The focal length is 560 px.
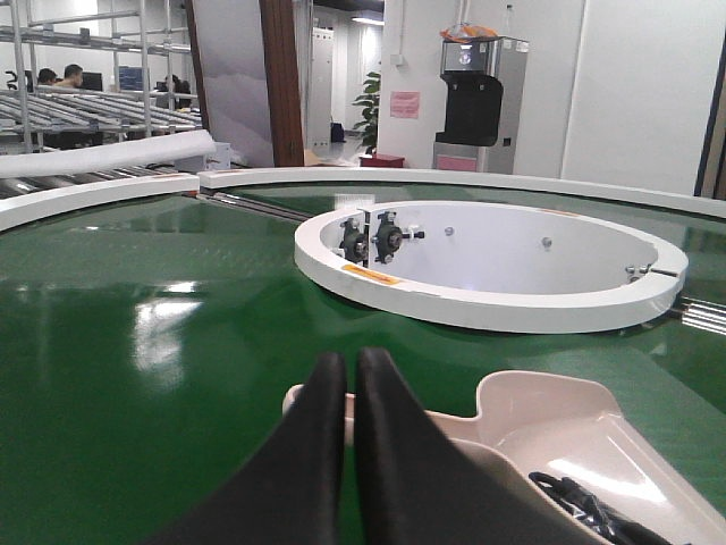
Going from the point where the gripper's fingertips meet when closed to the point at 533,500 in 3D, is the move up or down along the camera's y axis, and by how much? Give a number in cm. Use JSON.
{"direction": "down", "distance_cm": 10.3}

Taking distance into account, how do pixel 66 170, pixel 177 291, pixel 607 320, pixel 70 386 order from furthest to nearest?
pixel 66 170 > pixel 177 291 > pixel 607 320 > pixel 70 386

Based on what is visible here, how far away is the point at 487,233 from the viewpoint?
3.864 ft

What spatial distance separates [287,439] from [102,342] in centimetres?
54.9

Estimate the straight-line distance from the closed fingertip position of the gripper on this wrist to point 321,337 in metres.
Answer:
0.488

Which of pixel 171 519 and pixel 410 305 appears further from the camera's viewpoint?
pixel 410 305

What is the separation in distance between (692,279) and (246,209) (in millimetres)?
846

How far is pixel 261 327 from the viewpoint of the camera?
623 mm

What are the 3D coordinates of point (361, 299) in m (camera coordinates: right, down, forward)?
(0.016, 0.063, 0.682)

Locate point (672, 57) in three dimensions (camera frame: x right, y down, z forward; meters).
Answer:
(1.848, -1.085, 3.219)

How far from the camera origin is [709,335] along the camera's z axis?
2.151ft

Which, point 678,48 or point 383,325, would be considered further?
point 678,48

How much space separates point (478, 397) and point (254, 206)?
0.973 meters

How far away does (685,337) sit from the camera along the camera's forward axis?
64.4 cm

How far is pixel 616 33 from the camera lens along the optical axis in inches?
133.04

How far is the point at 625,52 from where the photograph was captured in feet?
11.061

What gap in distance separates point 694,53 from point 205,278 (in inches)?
133.16

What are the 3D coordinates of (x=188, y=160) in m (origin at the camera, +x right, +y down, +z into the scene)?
(-0.525, -0.287, 1.860)

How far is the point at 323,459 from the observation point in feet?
0.249

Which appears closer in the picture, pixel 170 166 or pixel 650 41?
pixel 170 166

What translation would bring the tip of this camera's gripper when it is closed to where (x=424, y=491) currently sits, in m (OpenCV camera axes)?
(0.009, -0.001, -0.053)

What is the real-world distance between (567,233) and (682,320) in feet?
1.371

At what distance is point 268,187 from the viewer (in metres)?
1.515

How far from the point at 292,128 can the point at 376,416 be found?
79.22 inches

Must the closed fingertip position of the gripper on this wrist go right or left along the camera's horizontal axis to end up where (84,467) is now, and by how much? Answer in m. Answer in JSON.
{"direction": "left", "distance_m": 0.180}

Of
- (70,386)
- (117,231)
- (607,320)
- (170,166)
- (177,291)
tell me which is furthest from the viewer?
(170,166)

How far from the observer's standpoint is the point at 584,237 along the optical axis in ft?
3.496
